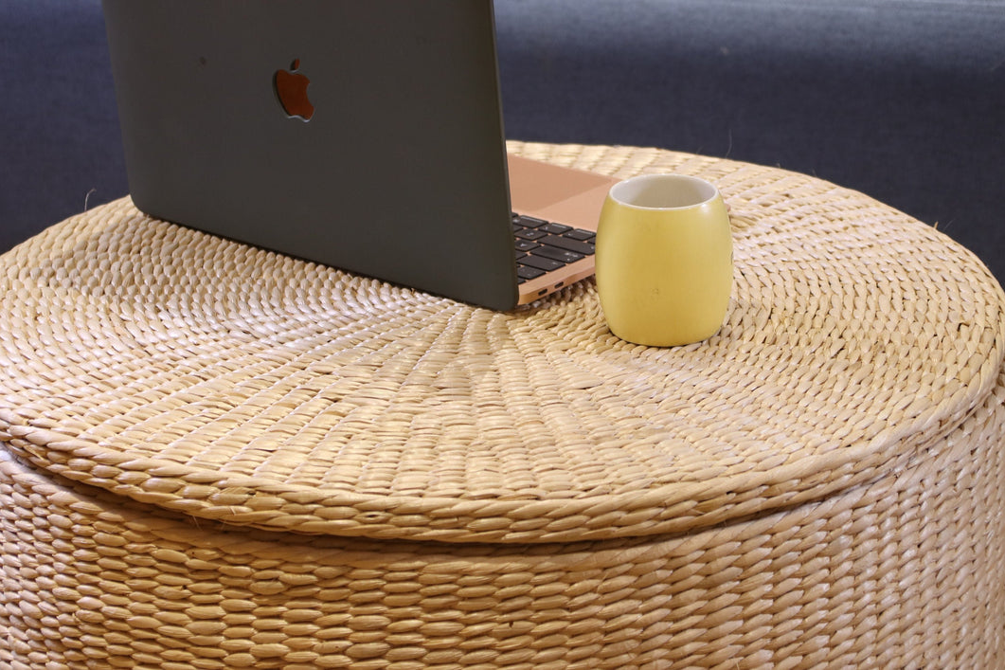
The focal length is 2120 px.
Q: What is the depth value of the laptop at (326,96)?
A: approx. 1.190 m
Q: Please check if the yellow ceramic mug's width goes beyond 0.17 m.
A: no
